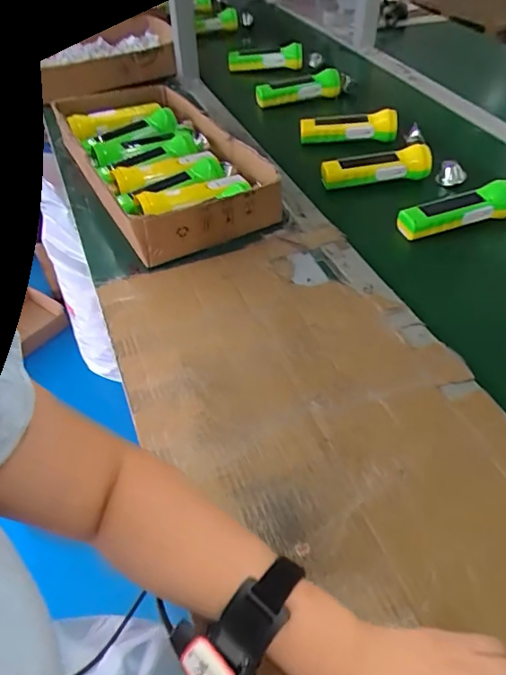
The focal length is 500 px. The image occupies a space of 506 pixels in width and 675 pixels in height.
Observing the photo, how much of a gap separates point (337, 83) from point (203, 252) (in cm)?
53.5

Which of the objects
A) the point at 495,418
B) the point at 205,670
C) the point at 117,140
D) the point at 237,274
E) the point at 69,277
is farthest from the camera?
the point at 69,277

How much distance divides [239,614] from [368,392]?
25.4cm

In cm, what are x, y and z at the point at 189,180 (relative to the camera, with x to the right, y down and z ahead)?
(-9.0, -22.3, 71.5)

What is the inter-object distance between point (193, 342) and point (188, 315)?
43 mm

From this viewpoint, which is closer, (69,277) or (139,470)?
(139,470)

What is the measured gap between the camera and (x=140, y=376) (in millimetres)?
535

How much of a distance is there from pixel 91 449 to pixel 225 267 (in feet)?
1.096

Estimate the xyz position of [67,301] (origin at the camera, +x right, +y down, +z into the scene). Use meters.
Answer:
(-0.478, -0.094, 1.297)

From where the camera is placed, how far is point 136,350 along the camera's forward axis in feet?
1.836

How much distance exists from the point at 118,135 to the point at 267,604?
74.0 centimetres

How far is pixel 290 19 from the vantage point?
1398mm

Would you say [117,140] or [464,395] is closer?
[464,395]

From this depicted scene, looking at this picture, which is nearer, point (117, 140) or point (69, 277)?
point (117, 140)

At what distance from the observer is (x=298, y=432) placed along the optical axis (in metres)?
0.481

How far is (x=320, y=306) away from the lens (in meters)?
0.599

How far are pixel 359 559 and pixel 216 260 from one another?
1.319 feet

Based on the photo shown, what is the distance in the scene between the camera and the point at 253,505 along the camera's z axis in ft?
1.420

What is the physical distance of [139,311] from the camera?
601 mm

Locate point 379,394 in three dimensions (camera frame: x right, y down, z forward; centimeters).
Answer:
(12.8, 5.8, 50.8)

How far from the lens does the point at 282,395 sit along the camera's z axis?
511 millimetres

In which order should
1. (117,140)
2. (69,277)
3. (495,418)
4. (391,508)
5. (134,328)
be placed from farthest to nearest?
(69,277) > (117,140) > (134,328) > (495,418) > (391,508)

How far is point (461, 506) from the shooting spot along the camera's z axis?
0.424 metres
